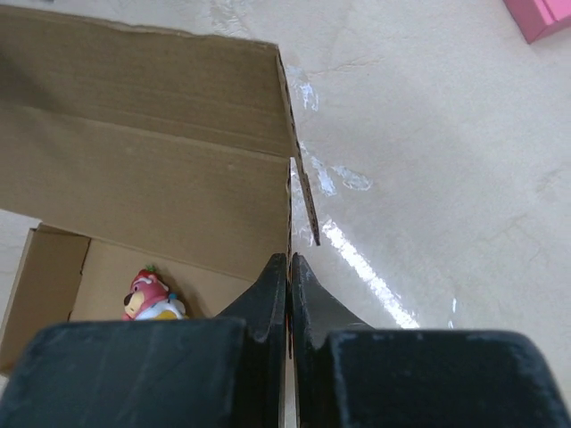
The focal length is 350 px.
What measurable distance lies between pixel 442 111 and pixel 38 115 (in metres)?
0.258

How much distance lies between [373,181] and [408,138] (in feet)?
0.142

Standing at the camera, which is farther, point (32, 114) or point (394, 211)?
point (394, 211)

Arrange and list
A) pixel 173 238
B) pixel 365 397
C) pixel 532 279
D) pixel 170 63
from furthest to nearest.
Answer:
1. pixel 532 279
2. pixel 173 238
3. pixel 170 63
4. pixel 365 397

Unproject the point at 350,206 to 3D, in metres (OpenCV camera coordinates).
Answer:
(0.043, -0.010, 0.265)

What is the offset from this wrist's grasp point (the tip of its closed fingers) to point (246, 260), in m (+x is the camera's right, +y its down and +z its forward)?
(-0.023, 0.004, 0.036)

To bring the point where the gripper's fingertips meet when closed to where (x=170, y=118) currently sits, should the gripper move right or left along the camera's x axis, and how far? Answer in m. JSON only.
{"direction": "left", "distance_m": 0.040}

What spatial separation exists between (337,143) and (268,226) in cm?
14.0

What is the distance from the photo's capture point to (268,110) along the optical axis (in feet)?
0.327

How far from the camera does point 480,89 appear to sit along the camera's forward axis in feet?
0.885

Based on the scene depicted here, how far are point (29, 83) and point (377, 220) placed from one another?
21.6 centimetres

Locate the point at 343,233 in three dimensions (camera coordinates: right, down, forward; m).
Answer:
(0.038, 0.010, 0.263)

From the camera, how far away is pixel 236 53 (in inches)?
3.31

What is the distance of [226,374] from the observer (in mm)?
32

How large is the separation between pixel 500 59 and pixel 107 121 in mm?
285

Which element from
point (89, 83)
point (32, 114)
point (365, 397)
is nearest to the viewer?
point (365, 397)

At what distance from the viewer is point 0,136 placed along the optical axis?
16.4 cm

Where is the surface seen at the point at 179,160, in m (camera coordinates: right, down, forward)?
(-0.045, -0.024, 0.139)

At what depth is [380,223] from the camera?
262 mm

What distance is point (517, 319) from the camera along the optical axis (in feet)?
0.813

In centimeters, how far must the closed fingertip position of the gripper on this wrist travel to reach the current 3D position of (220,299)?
12.3

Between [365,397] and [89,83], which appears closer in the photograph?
[365,397]

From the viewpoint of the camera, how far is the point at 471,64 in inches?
10.74

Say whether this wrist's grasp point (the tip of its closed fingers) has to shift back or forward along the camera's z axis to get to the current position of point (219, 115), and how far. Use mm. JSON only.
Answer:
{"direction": "back", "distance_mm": 40}

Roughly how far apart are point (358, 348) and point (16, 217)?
342 mm

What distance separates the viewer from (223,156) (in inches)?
5.11

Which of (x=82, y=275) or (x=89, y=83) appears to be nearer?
(x=89, y=83)
